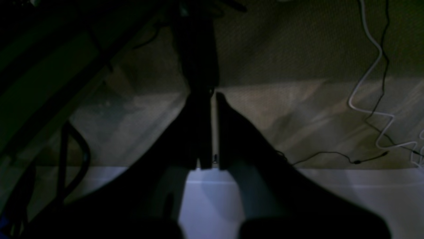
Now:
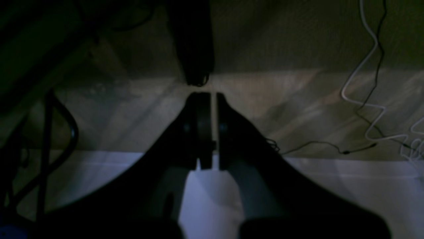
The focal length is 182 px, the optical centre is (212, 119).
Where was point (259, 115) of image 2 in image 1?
[265, 126]
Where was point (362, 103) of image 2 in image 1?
[371, 112]
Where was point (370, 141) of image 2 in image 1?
[381, 149]
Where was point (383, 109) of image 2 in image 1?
[392, 117]
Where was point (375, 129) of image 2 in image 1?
[385, 137]
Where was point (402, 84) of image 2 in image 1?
[410, 91]
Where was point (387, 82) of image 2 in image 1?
[395, 90]
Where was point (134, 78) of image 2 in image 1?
[140, 94]
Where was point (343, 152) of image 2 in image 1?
[354, 162]
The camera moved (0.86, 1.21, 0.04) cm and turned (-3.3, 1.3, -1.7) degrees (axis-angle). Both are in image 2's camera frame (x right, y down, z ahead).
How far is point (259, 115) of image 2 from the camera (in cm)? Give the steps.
In image 1: (265, 126)
Lens distortion: small
Without the rotation = (265, 126) rotated by (3.3, -1.3, 1.7) degrees = (260, 117)
Parallax in y = 117 - 115 = 2 px, too small to triangulate
Depth by eye ≈ 88.8 cm
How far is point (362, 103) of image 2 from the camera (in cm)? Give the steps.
In image 1: (371, 112)
Lens distortion: small
Without the rotation = (371, 112) rotated by (3.3, -1.3, 1.7) degrees = (365, 106)
Parallax in x = 365 - 362 = 3 px, too small to triangulate
Depth by eye ≈ 76.9 cm
